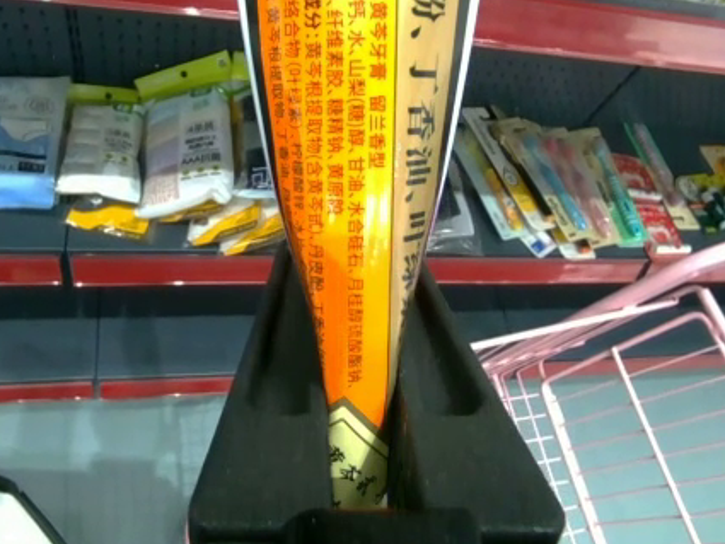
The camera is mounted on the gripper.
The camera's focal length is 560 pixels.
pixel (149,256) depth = 68.0 centimeters
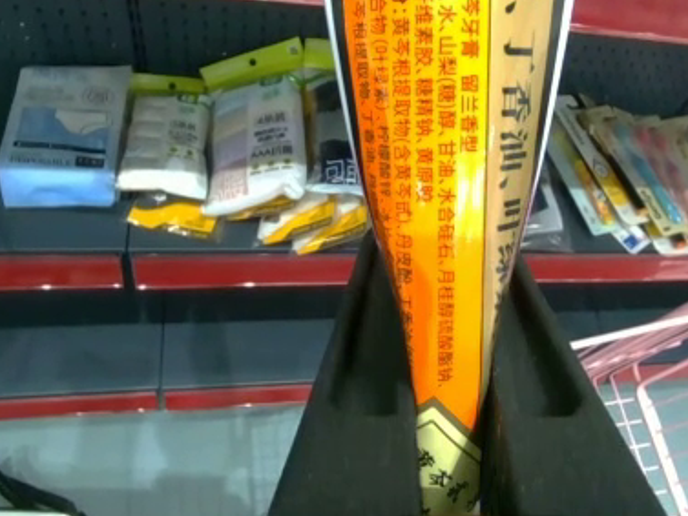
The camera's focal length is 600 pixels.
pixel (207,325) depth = 107.8 centimeters
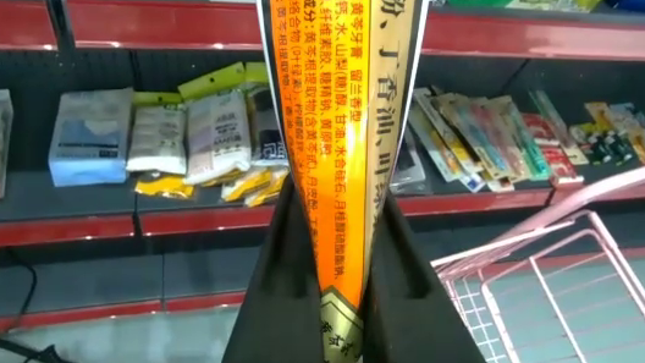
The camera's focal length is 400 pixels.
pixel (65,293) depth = 93.3 centimeters
